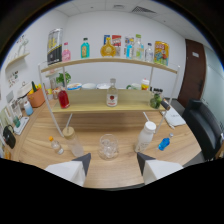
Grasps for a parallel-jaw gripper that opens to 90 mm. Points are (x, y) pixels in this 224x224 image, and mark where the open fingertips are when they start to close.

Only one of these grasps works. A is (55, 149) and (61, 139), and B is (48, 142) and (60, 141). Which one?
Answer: B

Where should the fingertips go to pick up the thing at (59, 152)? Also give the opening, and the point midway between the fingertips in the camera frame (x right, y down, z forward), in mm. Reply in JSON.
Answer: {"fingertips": [[49, 145], [58, 140]], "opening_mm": 51, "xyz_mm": [-228, 120, 272]}

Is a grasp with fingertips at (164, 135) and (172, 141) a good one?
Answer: Yes

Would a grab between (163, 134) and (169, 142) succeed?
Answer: No

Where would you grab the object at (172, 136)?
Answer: [[165, 136], [171, 141]]

